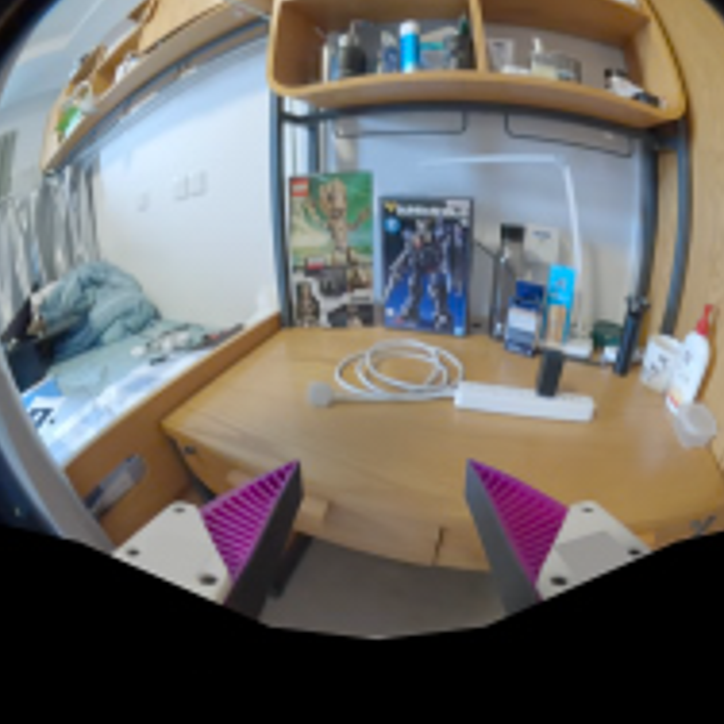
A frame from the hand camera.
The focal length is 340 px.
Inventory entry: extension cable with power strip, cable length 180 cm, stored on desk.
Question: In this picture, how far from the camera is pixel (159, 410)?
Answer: 48.8 cm.

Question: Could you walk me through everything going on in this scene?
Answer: A wooden desk holds a white power strip with a coiled cable and a black adapter plugged in, with two illustrated boxes, a white lamp and assorted bottles along the back. A wooden shelf with more bottles and small items hangs above it, and a bed with rumpled pale blue-green bedding is on the left. Two gripper fingers with purple ribbed inner faces reach in from the bottom.

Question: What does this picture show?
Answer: It shows a wide-angle view of a wooden desk beside a bed, with a two-fingered gripper in the foreground.

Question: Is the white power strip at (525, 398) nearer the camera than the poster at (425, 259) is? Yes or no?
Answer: Yes.

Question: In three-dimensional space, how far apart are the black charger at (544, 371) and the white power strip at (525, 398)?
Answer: 5.1 cm.

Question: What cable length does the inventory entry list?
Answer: The entry lists a cable length of 180 cm.

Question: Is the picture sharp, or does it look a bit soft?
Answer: It looks a bit soft, so small details and fine print are blurry.

